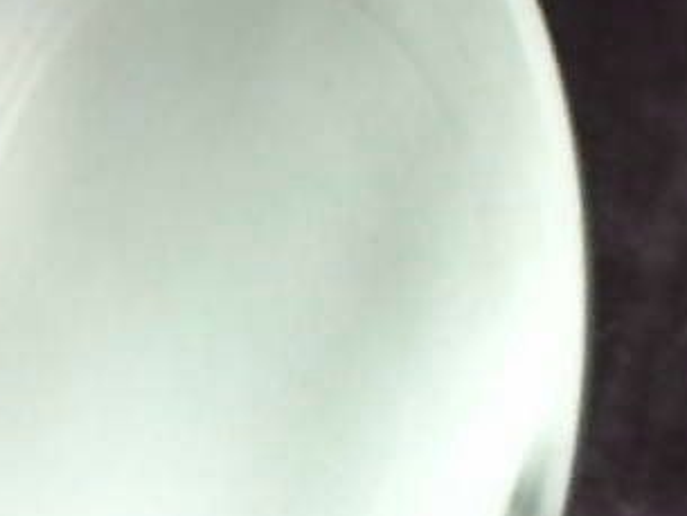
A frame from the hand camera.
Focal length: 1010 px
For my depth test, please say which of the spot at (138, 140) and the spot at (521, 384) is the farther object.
The spot at (138, 140)
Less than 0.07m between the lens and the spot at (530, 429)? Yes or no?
No
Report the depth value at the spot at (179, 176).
Roughly 0.204m
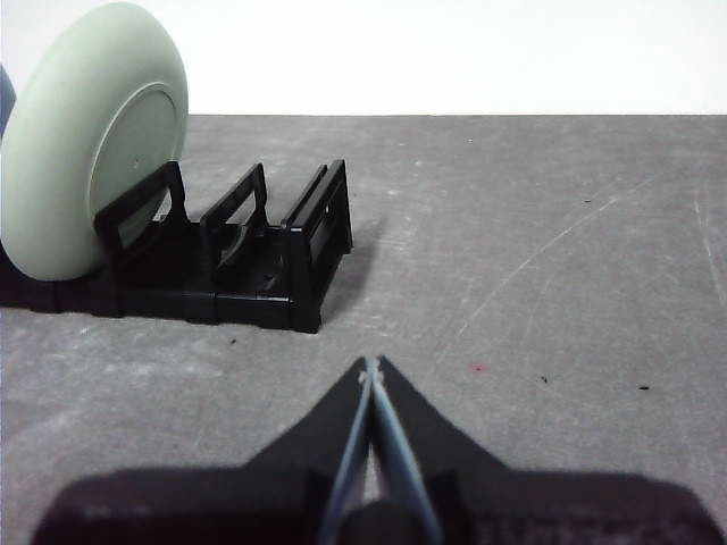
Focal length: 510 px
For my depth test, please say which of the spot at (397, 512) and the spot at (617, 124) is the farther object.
The spot at (617, 124)
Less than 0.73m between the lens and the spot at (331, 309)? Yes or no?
Yes
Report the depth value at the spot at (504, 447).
Roughly 0.258m
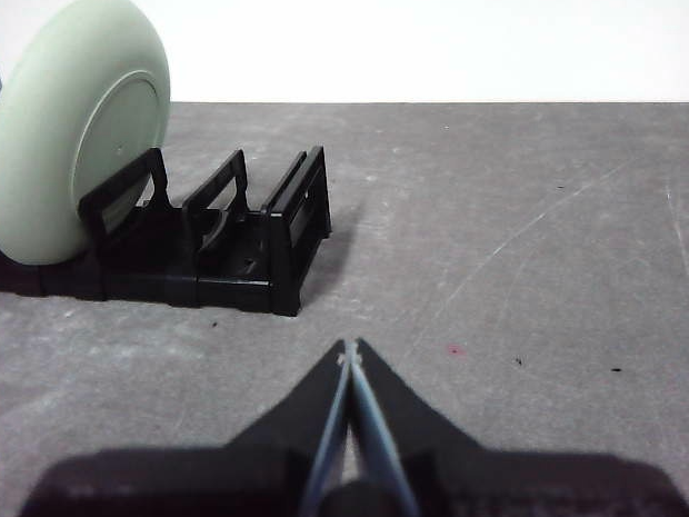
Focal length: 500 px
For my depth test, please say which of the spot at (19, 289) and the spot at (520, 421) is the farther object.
The spot at (19, 289)
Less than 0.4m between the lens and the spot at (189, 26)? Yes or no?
No
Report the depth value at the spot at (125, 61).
Roughly 0.323m
